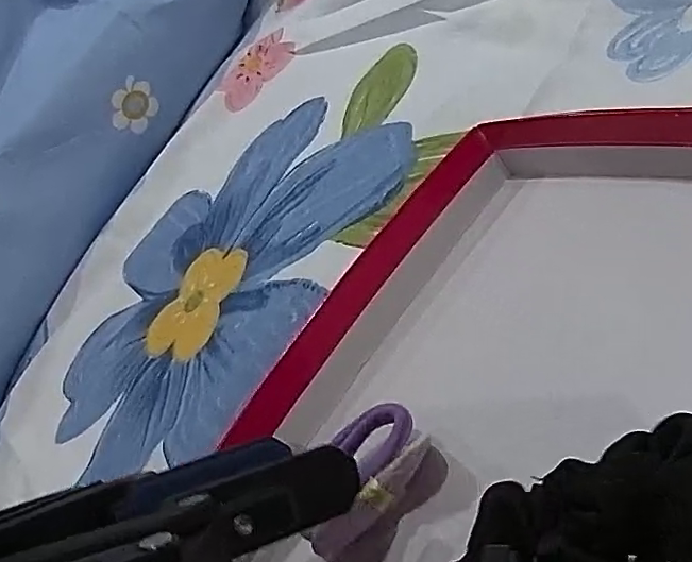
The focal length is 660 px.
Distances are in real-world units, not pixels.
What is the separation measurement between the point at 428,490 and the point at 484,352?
49 millimetres

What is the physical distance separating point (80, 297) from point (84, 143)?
0.14 m

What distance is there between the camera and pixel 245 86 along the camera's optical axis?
0.52 m

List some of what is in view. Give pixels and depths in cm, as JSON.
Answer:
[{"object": "black scrunchie", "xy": [610, 507], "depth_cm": 10.6}]

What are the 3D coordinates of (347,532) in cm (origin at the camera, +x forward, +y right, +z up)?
(19.0, -0.2, -7.5)

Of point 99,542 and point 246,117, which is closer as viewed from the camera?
point 99,542

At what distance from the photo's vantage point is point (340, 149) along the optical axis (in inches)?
14.15

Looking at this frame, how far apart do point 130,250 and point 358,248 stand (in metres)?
0.27

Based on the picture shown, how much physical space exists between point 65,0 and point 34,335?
0.38m

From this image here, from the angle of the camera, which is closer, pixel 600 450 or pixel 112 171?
pixel 600 450

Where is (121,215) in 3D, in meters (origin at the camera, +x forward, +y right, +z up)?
(0.551, -0.199, 0.062)

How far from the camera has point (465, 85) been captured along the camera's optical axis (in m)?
0.32

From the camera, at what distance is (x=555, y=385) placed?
179 millimetres

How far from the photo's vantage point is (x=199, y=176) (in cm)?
48.4

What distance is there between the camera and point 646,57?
259 millimetres

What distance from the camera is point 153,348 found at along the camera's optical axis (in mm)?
373

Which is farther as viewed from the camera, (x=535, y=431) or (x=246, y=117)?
(x=246, y=117)

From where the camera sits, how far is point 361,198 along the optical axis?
0.31 meters
